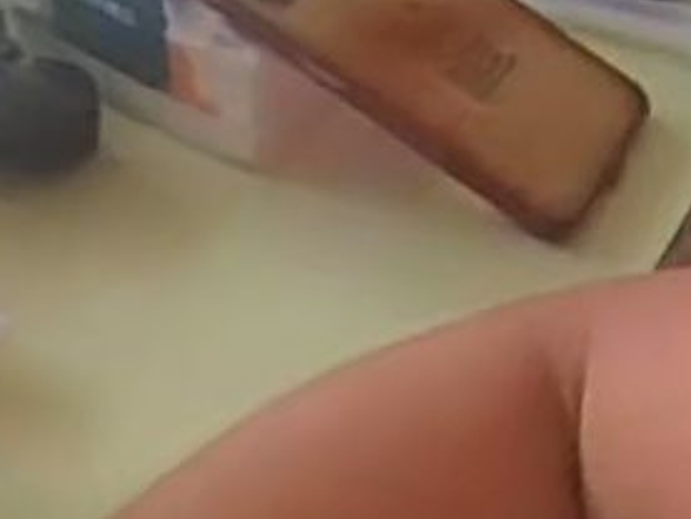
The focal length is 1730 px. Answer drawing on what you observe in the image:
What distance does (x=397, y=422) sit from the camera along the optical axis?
0.405 m

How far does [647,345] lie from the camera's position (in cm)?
40.7

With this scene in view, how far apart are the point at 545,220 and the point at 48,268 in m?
0.163

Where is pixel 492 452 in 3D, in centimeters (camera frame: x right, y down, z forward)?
(3.4, 4.4, 40.1)

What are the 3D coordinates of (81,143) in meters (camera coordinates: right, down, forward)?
(-0.088, -0.038, 0.571)

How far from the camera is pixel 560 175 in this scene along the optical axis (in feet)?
1.827

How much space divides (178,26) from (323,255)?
0.289 feet

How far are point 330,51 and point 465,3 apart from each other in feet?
0.181

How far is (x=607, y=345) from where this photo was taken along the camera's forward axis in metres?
0.417

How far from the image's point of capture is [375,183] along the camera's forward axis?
0.561 meters

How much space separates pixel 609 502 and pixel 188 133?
234 millimetres

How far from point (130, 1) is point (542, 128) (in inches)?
5.51

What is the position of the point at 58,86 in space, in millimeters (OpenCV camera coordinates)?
(-94, -57, 564)

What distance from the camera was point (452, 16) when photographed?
0.575 metres

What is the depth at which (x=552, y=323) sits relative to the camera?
0.430 m

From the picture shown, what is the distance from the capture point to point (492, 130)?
22.07 inches

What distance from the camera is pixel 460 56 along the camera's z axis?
0.571 metres

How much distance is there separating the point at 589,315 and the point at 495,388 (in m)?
0.034
